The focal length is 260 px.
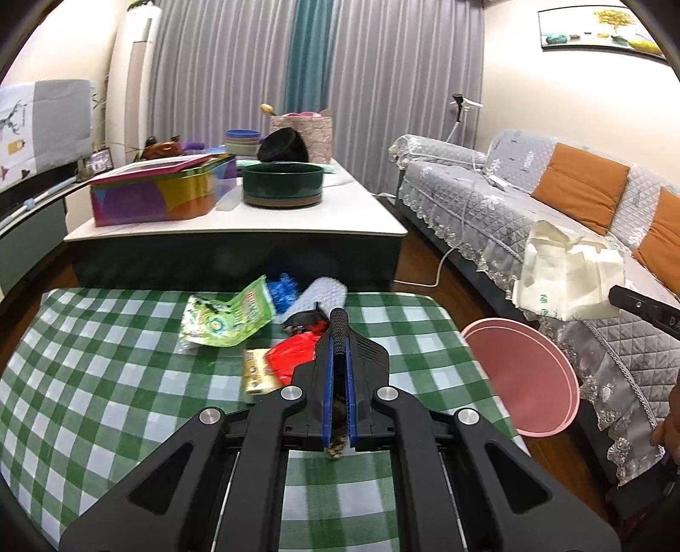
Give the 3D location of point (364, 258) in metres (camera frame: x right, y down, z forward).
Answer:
(0.034, -0.025, 0.363)

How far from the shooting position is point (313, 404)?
74 mm

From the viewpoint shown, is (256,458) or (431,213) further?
(431,213)

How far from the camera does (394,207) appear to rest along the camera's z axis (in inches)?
78.26

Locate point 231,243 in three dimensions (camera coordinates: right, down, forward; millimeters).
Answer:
(-144, -44, 323)

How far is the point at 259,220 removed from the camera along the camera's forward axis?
13.56 inches

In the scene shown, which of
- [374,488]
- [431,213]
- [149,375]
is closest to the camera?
[374,488]

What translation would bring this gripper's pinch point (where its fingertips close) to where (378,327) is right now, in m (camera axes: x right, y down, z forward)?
(0.049, 0.030, 0.199)

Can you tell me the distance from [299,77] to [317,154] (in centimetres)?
141.0

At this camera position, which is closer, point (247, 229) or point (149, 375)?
point (149, 375)

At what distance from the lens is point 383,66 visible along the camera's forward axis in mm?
1630

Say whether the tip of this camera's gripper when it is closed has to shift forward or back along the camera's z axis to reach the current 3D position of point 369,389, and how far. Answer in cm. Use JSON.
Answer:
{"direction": "back", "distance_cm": 5.1}

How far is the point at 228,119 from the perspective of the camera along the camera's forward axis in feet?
5.585

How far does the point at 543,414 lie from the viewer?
1.031 feet

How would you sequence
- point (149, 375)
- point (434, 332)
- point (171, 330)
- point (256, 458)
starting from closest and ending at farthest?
point (256, 458), point (149, 375), point (171, 330), point (434, 332)

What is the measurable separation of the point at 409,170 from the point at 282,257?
1438mm

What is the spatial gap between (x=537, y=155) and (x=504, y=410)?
1.643 metres

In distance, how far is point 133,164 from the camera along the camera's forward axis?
36.1 cm

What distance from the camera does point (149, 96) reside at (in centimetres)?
130.0

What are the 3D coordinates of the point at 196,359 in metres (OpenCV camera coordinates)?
(-0.160, 0.092, 0.249)

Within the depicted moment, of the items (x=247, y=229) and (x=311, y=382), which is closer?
(x=311, y=382)

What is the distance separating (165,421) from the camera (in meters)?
0.177

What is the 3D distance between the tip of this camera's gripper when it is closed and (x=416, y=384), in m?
0.168

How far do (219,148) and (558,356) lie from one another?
1.076m

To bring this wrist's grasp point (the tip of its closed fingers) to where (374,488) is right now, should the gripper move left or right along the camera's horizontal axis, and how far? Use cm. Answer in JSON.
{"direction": "right", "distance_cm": 2.8}

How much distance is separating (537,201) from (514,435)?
4.132ft

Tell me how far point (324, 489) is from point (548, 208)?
133.0 centimetres
